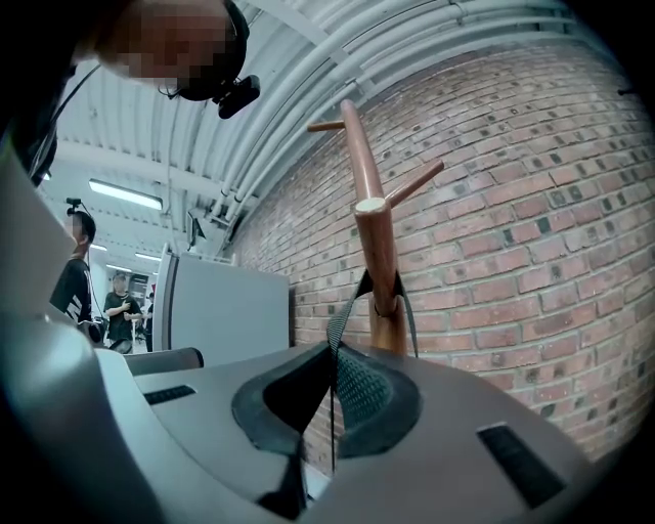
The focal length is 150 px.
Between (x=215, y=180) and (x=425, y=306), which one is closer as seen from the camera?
(x=425, y=306)

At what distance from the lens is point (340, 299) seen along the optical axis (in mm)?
581

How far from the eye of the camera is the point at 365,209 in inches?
2.87

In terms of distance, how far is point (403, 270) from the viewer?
0.433 m

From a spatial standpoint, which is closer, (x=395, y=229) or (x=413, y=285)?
(x=413, y=285)

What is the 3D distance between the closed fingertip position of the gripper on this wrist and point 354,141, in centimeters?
24.6

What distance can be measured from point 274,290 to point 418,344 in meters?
0.588

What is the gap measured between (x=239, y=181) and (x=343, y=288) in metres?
1.821

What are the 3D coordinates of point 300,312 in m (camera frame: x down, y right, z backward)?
(0.256, -0.139, -0.740)

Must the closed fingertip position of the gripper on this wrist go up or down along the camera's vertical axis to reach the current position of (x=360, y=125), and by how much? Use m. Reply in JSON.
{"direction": "up", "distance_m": 0.277}

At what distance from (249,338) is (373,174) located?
0.659 meters

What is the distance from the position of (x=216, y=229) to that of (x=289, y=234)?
190.7 cm

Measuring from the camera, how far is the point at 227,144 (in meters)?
1.212

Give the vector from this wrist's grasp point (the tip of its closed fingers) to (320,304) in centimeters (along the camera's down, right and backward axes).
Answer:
(13.3, -2.5, -54.3)

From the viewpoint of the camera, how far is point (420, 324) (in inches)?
14.53

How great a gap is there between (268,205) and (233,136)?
0.818 metres

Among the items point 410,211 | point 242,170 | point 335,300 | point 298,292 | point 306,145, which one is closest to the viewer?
point 410,211

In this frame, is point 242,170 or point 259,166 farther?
point 242,170

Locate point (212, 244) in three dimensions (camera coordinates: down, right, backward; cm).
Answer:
(-33.3, -224.3, -257.3)

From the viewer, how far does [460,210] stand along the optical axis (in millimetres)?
340

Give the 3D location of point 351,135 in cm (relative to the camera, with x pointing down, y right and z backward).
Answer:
(-19.4, 3.6, -19.8)

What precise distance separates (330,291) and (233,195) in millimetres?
1624

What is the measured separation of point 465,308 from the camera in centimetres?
29.9

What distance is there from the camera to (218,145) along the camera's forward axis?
1.200 metres

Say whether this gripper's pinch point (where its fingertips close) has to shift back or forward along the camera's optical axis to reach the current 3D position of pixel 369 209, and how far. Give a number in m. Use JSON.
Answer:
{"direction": "back", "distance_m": 0.035}

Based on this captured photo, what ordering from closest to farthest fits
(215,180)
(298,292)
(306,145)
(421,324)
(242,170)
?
(421,324) < (298,292) < (306,145) < (242,170) < (215,180)

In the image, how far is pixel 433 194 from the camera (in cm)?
40.0
